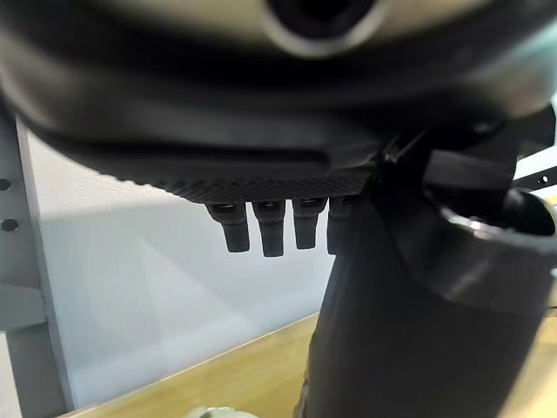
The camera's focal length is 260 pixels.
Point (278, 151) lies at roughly 6.1 cm from the camera.
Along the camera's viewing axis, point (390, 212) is 6.0 cm out.
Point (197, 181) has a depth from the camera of 7.1 cm.
